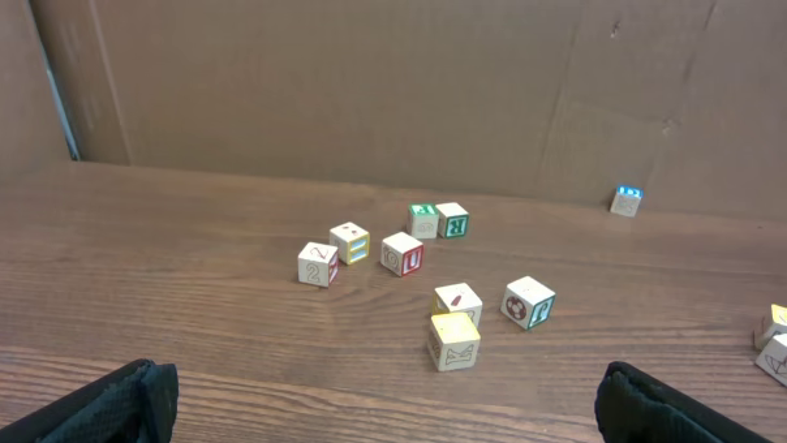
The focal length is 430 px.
From the wrist camera, does the top cube near (452, 228) show up left or right of the gripper? Reply in plain English.
It's right for the top cube near (452, 228).
Would moving the gripper 90 cm in its pointing direction leave it still before the top cube near (452, 228)? (Y/N)
N
